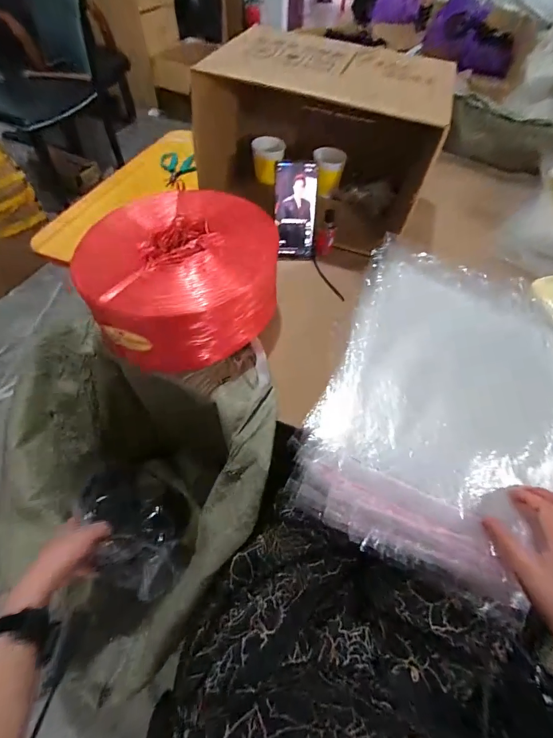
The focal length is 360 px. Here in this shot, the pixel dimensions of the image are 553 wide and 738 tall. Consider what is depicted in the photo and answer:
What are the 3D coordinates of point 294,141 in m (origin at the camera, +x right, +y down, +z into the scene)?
(0.045, -0.569, 0.890)

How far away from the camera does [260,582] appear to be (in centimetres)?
47.0

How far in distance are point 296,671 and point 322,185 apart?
817 mm

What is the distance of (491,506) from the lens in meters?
0.459

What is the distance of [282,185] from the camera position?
626mm

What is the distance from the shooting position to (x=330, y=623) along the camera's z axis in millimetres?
401

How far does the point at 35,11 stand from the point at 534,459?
2695mm

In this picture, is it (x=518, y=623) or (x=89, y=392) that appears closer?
(x=518, y=623)

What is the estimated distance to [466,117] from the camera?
0.949 meters

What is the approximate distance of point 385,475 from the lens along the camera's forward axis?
0.437 meters

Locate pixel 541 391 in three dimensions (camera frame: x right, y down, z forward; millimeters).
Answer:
(420, 36, 564)

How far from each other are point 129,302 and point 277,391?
29.2cm

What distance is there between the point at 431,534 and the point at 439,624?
0.402 ft

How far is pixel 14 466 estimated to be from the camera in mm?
606

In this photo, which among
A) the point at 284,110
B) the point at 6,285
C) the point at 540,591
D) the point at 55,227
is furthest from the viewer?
the point at 6,285

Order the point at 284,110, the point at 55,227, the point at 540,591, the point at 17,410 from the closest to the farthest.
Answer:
the point at 540,591, the point at 17,410, the point at 55,227, the point at 284,110

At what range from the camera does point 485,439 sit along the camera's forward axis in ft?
2.022

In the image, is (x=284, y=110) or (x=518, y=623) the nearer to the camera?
(x=518, y=623)

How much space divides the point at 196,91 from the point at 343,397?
22.93 inches

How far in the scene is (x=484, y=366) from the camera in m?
0.630

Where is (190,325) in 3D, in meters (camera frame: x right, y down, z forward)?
(-0.122, -0.062, 0.508)

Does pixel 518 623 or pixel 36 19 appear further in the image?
pixel 36 19

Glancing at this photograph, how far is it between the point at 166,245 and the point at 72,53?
210.6 centimetres
